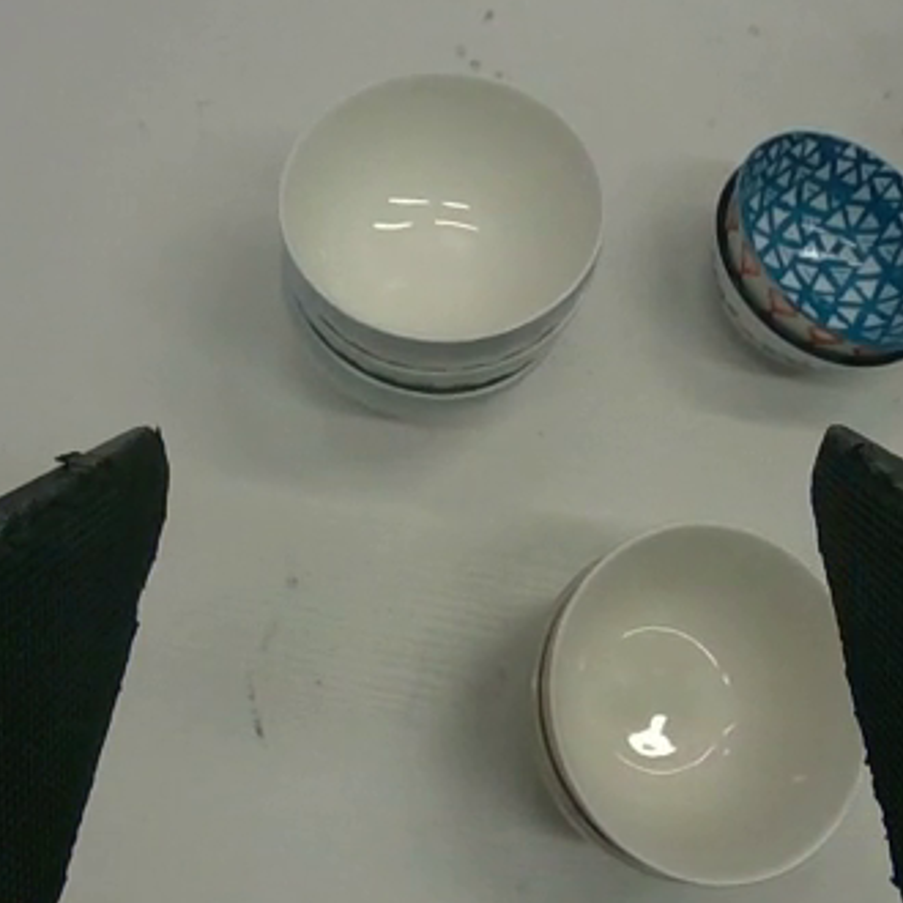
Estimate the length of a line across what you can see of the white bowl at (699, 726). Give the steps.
Real size ≈ 11.4 cm
Opposite edges: (659, 533), (732, 884)
Apparent size = √((732 - 659)² + (884 - 533)²) = 359 px
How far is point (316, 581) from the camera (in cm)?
42.2
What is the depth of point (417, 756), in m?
0.403
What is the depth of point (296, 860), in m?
0.376
